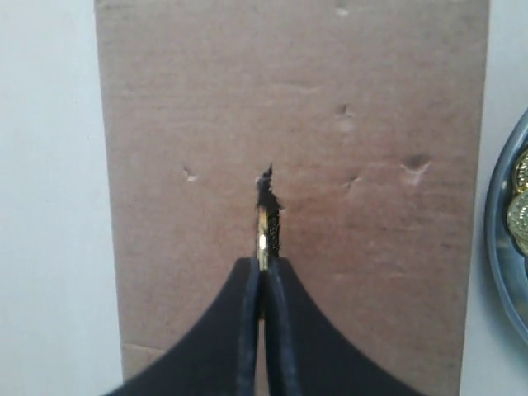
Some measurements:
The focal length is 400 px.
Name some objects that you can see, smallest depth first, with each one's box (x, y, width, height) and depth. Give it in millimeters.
- brown cardboard sheet: [96, 0, 392, 396], 129 mm
- gold coin: [512, 150, 16, 44], 201 mm
- gold coin: [507, 191, 21, 51], 204 mm
- gold coin: [516, 239, 12, 18], 206 mm
- gray metal bowl: [484, 111, 44, 232], 207 mm

